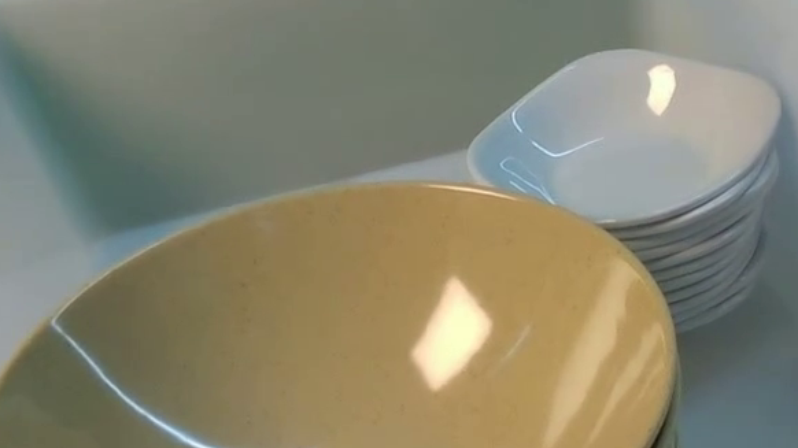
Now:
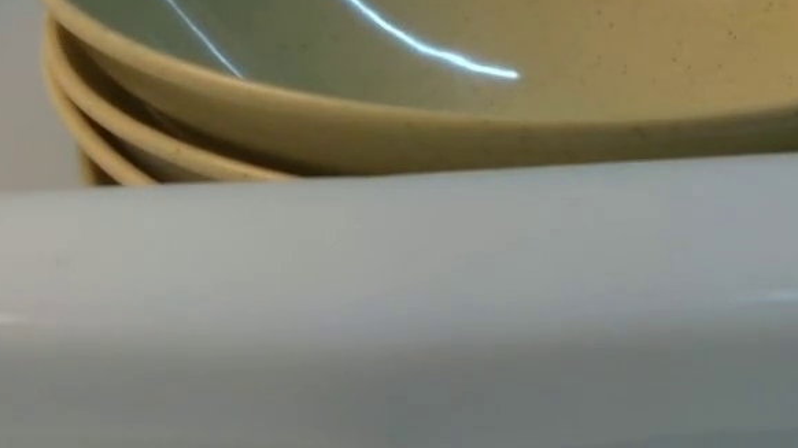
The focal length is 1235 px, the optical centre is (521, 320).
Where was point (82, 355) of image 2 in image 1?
out of view
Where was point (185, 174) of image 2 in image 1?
out of view
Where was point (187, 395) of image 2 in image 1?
out of view
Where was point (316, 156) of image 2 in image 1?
out of view
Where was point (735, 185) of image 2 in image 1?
out of view
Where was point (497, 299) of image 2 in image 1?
out of view
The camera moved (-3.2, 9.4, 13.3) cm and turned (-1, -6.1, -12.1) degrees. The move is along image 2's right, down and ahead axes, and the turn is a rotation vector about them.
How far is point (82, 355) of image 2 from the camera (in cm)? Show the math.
Match in image 1: out of view, so can't triangulate
Depth by eye ≈ 13.0 cm
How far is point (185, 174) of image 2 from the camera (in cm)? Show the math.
Match in image 1: out of view, so can't triangulate
Depth by eye ≈ 22.2 cm
